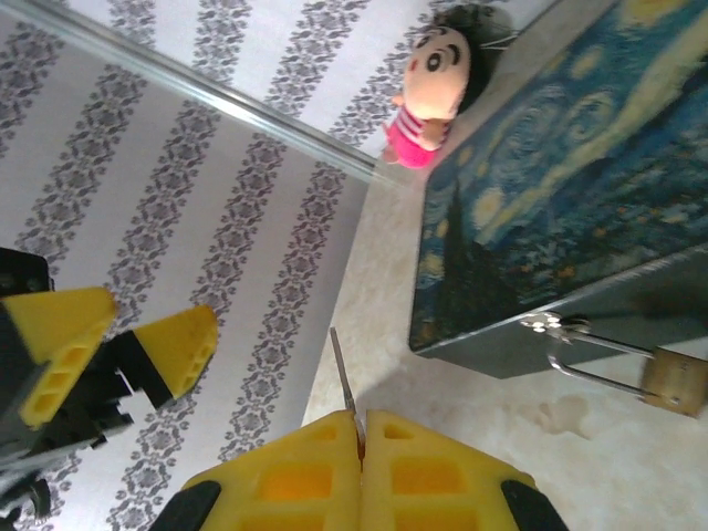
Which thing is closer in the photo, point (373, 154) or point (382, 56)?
point (382, 56)

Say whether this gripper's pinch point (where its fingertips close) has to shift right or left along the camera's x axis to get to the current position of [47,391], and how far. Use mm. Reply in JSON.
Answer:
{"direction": "left", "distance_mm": 132}

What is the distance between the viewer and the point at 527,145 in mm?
282

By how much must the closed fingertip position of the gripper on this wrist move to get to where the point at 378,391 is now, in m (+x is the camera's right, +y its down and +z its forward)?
(0.029, 0.111, 0.435)

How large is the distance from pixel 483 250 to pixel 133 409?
647mm

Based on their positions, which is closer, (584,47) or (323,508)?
(323,508)

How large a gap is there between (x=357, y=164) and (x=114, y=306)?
747 millimetres

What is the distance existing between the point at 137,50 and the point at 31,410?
2.503ft

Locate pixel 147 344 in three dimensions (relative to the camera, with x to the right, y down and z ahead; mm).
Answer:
(-143, 52, 300)

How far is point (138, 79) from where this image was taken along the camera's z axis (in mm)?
773

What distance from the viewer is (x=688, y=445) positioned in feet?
0.71

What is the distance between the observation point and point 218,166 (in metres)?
0.81

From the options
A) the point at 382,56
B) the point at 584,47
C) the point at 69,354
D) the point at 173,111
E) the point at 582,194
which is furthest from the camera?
the point at 173,111

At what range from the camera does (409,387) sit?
0.47 metres

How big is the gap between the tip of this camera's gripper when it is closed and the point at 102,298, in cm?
15.9

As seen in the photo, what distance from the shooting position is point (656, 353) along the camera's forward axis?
22.4cm

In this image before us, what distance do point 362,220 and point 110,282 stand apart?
0.44 meters

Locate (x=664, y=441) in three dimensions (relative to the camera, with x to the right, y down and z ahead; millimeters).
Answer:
(164, 91, 228)

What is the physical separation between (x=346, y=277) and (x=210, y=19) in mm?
462

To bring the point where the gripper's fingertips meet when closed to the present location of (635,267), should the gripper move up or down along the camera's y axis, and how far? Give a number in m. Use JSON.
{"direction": "up", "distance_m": 0.037}

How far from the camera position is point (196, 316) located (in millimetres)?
299

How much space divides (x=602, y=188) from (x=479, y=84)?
0.38m

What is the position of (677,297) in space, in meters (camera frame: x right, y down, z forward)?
(0.145, 0.012, 0.193)

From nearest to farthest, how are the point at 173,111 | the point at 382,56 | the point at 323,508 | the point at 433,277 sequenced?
1. the point at 323,508
2. the point at 433,277
3. the point at 382,56
4. the point at 173,111

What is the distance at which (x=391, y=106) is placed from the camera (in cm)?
73.6

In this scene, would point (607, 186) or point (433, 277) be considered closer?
point (607, 186)

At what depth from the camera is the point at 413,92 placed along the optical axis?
54.9 cm
